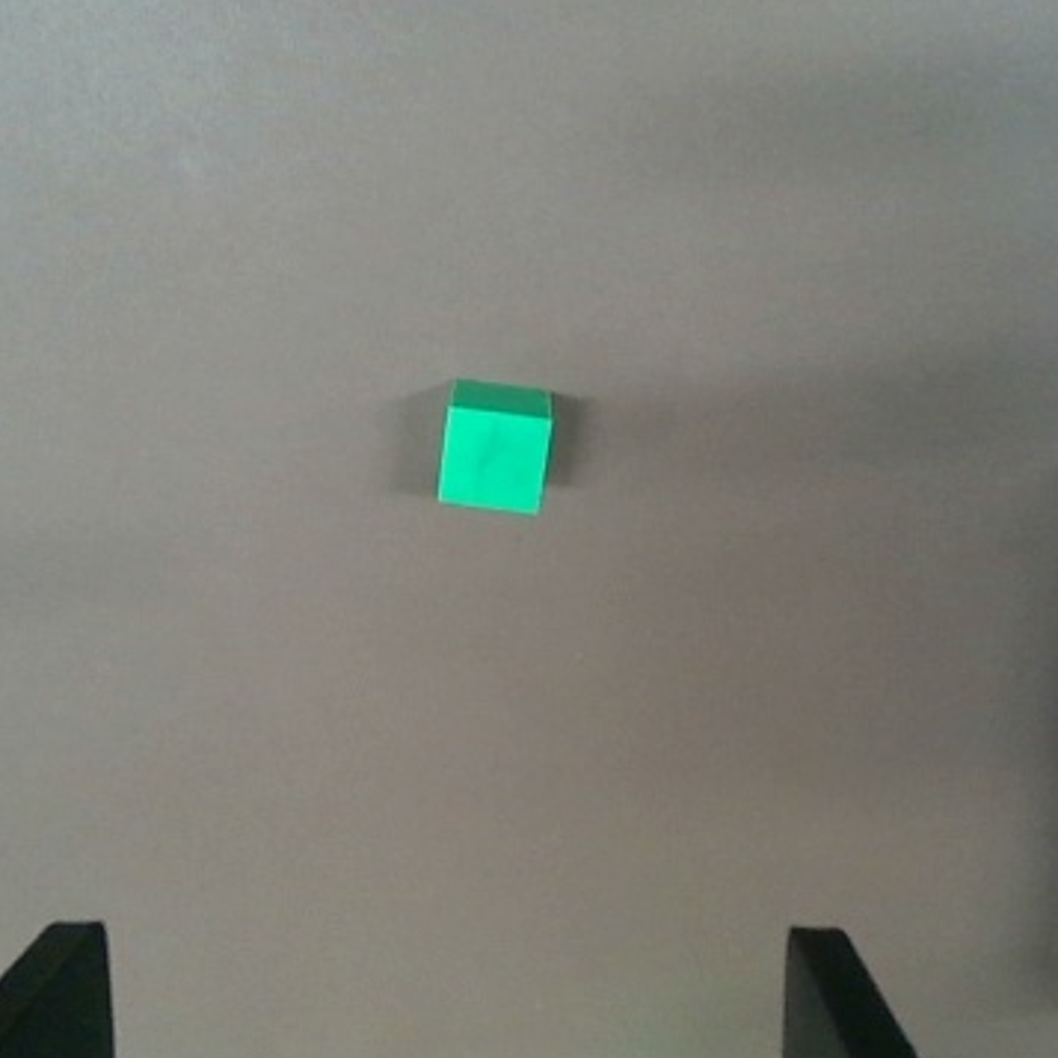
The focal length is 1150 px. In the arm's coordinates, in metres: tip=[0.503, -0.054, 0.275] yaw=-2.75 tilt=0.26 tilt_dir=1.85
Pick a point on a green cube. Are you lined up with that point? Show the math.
Green cube: pixel (496, 448)
Where the gripper would land: (511, 502)
Gap right in the image: about -0.005 m
Gap up in the image: about 0.019 m
Image right, in the arm's axes = (cos(yaw), sin(yaw)) = (cos(-2.75), sin(-2.75)) = (-0.924, -0.382)
Image up, in the arm's axes = (-sin(yaw), cos(yaw)) = (0.382, -0.924)
Move = gap right * image right + gap up * image up = -0.005 * (-0.924, -0.382) + 0.019 * (0.382, -0.924) = (0.012, -0.016) m
Goal = tip + move = (0.503, -0.054) + (0.012, -0.016) = (0.515, -0.070) m
Length of the move = sqrt(0.012^2 + (-0.016)^2) = 0.02000 m
Lined up (within 0.02 m)? 0.02000 >= 0.02, so no
